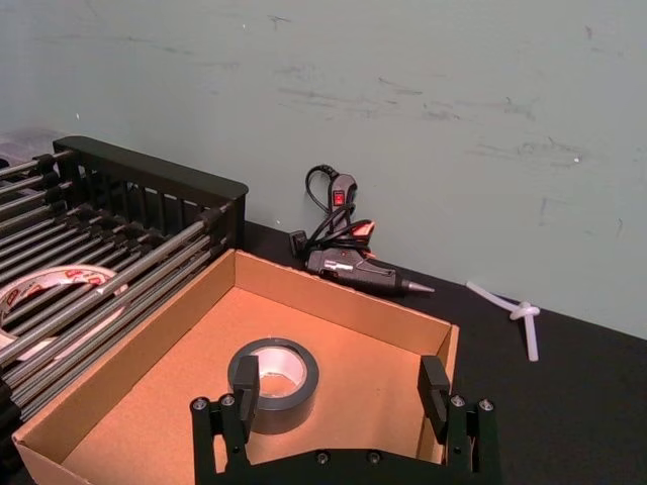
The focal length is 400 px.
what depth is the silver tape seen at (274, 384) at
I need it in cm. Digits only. 28.5
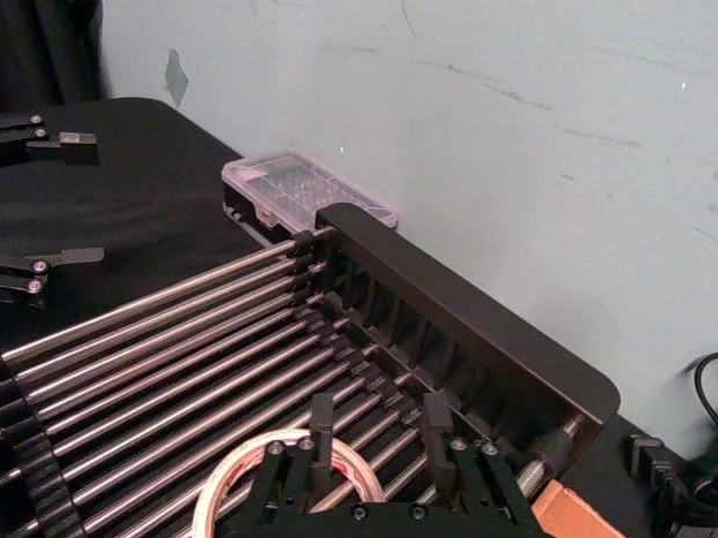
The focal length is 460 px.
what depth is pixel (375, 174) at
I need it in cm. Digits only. 41.4
